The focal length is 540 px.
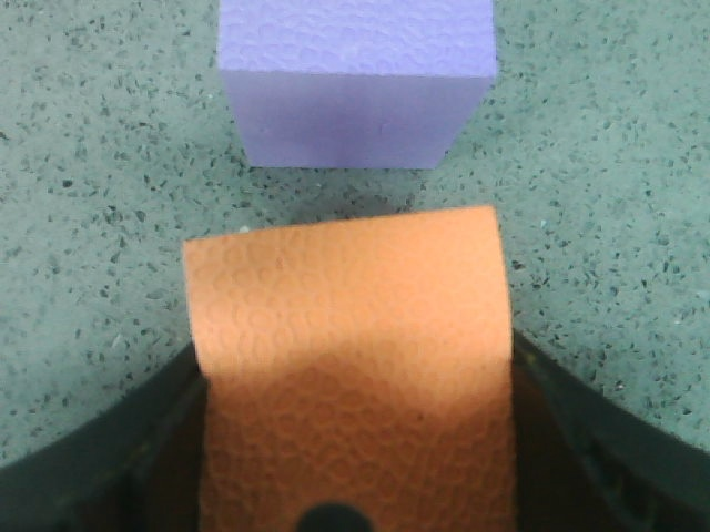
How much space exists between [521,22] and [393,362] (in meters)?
0.14

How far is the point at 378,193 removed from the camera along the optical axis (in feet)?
0.57

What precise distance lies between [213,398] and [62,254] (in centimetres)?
9.3

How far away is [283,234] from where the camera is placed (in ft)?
0.34

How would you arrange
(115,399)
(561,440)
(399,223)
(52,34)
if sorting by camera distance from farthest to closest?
(52,34) → (115,399) → (399,223) → (561,440)

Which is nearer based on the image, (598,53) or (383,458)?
(383,458)

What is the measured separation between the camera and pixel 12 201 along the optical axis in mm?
165

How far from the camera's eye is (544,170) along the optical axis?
7.08 inches

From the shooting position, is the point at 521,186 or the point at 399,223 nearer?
the point at 399,223

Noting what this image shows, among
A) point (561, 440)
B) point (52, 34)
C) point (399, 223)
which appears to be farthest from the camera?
point (52, 34)

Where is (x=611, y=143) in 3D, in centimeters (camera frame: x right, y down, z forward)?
(8.6, -3.3, 18.4)

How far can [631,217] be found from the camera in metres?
0.18

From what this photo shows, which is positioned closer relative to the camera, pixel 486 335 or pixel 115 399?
pixel 486 335

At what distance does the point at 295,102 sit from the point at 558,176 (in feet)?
0.32

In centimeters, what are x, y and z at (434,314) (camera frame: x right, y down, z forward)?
(1.5, 1.4, 10.2)

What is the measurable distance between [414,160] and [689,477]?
116 millimetres

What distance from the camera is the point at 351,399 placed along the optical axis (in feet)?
0.32

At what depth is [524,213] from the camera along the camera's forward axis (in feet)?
0.58

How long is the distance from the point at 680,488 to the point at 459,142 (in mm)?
131

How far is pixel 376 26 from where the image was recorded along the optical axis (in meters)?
0.12

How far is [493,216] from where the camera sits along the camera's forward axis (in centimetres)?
10.6

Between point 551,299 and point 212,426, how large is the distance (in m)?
0.12

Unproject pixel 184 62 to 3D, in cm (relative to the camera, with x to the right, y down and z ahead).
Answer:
(-5.6, -5.9, 17.9)
